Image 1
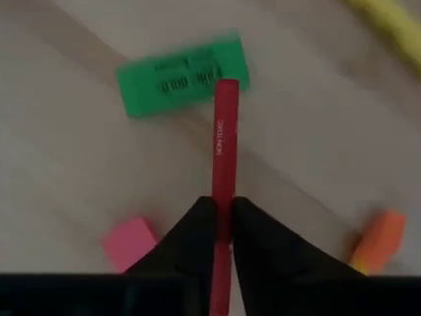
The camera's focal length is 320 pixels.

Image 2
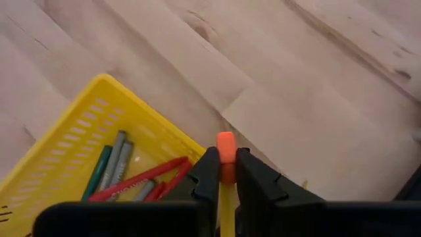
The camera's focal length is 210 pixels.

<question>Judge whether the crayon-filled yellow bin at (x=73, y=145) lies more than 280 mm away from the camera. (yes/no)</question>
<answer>No</answer>
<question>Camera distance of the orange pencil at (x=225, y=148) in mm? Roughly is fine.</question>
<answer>100</answer>
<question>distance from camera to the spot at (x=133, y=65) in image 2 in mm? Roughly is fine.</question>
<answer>213</answer>
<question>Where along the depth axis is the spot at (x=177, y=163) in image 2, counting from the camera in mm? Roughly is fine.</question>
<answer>184</answer>
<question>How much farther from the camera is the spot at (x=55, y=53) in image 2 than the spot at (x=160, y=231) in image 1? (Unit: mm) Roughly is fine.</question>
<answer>91</answer>
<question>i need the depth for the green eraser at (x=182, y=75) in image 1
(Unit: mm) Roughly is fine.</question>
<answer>118</answer>
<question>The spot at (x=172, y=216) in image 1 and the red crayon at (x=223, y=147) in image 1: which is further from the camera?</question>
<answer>spot at (x=172, y=216) in image 1</answer>
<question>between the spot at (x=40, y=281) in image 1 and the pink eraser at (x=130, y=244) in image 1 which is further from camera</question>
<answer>pink eraser at (x=130, y=244) in image 1</answer>
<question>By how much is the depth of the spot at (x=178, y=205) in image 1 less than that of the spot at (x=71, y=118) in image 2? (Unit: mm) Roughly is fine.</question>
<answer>25</answer>
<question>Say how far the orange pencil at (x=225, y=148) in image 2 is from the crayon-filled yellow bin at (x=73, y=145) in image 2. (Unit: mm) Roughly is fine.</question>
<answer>132</answer>
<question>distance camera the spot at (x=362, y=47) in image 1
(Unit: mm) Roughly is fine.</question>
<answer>125</answer>
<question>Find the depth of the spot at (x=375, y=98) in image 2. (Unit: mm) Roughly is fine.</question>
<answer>203</answer>
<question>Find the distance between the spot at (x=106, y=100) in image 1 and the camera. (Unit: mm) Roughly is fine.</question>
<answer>124</answer>
